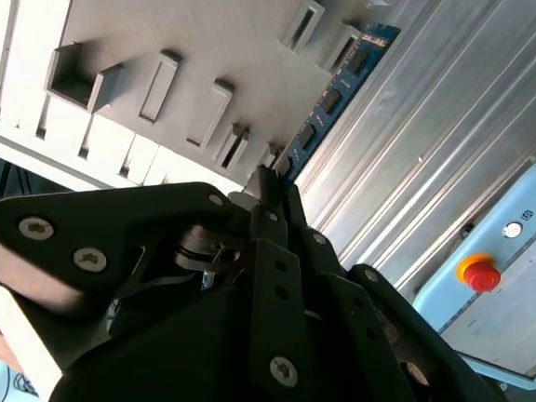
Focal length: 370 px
The round red button at pixel [482, 276] measures 1.2 inches across.
The round red button at pixel [482, 276] has a depth from the camera of 13.3 inches.
